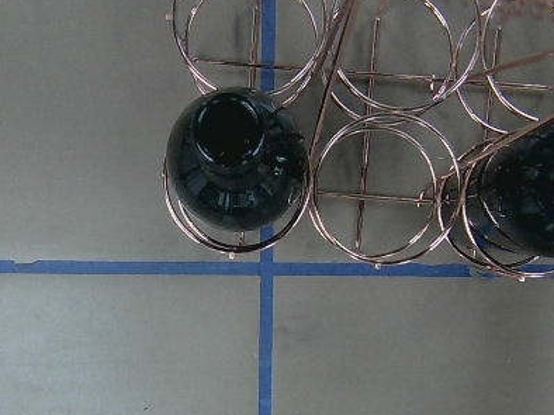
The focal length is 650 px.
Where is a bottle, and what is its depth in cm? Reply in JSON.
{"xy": [236, 155], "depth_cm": 23.3}
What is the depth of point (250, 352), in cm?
50.1
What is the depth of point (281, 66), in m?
0.47
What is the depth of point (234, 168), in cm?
23.5
